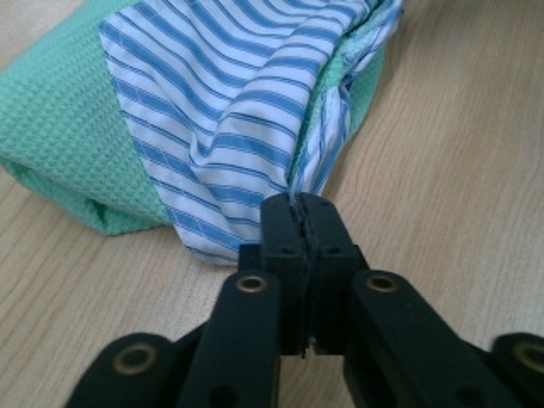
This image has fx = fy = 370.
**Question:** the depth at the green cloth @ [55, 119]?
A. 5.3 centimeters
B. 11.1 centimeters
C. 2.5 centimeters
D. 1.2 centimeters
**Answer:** B. 11.1 centimeters

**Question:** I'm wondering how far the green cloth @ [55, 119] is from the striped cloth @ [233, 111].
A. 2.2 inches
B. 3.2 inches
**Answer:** A. 2.2 inches

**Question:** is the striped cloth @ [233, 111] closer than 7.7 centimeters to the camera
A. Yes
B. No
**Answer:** B. No

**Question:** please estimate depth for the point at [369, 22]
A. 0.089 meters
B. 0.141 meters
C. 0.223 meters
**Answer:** B. 0.141 meters

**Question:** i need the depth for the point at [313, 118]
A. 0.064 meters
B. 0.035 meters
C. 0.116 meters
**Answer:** C. 0.116 meters

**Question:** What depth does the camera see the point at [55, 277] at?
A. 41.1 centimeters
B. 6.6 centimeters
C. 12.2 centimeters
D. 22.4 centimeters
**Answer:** C. 12.2 centimeters

